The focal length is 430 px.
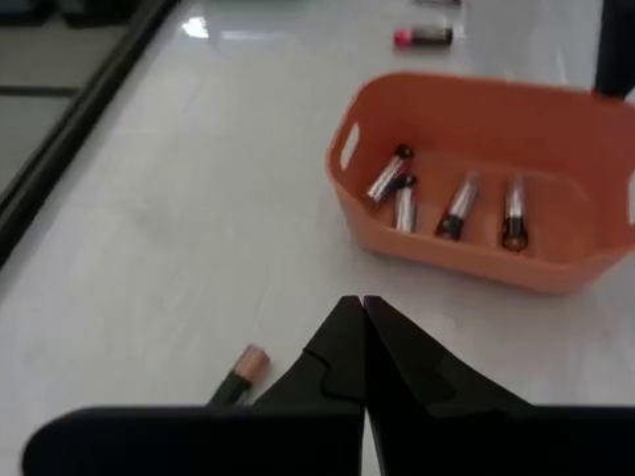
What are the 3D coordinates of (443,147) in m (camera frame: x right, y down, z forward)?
(0.082, -0.059, 0.279)

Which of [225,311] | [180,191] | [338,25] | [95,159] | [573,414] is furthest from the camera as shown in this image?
[338,25]

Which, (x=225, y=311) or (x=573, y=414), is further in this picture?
(x=225, y=311)

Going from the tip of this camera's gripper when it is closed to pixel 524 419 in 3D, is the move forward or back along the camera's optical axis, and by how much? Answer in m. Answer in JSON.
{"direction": "back", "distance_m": 0.074}

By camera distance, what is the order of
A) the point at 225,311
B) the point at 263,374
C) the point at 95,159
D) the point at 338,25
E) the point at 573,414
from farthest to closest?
the point at 338,25 > the point at 95,159 > the point at 225,311 > the point at 263,374 > the point at 573,414

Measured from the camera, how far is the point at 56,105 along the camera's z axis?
1848mm

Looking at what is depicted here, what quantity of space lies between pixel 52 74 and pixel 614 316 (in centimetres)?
240.5

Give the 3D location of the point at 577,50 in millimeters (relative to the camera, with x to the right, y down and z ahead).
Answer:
(207, -149, 339)

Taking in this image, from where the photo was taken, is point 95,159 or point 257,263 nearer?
point 257,263

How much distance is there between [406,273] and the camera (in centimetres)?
24.4

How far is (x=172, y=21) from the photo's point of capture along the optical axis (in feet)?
1.45

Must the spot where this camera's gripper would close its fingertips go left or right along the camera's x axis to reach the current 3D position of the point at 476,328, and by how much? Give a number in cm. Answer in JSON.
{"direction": "right", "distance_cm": 7.2}

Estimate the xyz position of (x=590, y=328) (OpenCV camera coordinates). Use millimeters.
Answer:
(138, 46, 214)

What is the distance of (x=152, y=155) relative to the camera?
32.8 cm

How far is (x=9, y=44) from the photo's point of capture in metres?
2.22

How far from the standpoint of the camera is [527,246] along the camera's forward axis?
23.6cm

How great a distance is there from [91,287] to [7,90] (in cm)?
225.4

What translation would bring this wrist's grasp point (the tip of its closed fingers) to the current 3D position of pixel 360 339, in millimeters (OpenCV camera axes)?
(-3, -1, -30)

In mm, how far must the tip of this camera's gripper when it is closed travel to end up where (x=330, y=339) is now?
31

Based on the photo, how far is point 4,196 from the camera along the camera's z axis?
301mm

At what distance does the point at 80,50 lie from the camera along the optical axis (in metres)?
2.09

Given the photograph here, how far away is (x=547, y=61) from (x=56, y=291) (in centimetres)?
39.2

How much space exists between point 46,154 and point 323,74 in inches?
8.90

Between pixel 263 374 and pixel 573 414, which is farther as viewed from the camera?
pixel 263 374

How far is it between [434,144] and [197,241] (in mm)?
166

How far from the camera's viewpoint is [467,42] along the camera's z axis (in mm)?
362

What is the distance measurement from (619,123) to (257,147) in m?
0.23
